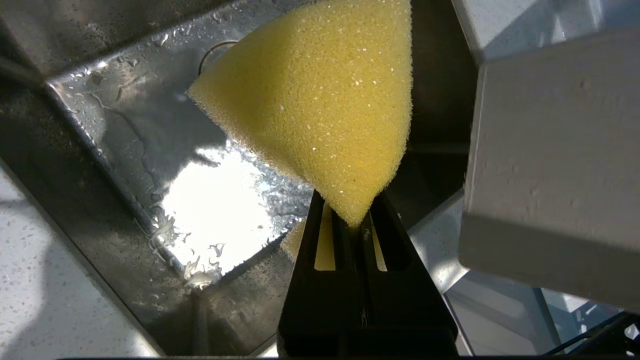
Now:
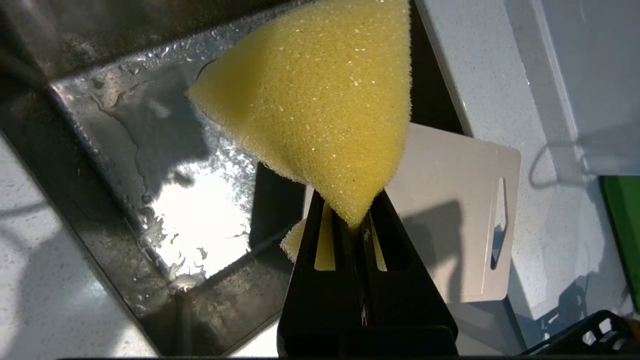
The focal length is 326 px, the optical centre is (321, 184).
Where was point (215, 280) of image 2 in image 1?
[231, 277]
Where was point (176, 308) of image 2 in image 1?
[192, 306]
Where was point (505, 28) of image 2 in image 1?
out of view
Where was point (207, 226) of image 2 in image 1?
[220, 223]
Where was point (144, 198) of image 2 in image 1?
[153, 196]
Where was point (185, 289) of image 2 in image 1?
[201, 287]
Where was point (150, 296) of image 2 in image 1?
[166, 295]
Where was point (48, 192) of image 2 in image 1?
[44, 206]
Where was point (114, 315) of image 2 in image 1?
[123, 331]
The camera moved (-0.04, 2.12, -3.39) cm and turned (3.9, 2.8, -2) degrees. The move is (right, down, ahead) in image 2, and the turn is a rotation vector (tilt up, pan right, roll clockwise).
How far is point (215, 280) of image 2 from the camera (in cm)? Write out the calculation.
Match in image 1: (231, 277)
Lens distortion: small
Without the rotation = (231, 277) rotated by (-3.9, -2.8, 2) degrees = (208, 300)
Shift in y = 300 − 280 = 20 px
Pixels from centre = 300 − 184 = 116 px
Depth = (focal length × move down − pixels from centre × move ahead) / shift = (326 × 2.12 − 116 × (-3.39)) / 20 = (691.12 − (-393.24)) / 20 = 1084.36 / 20 = 54.2 cm
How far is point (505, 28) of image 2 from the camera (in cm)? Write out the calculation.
Match in image 1: out of view, so can't triangulate
Estimated depth ≈ 49.0 cm
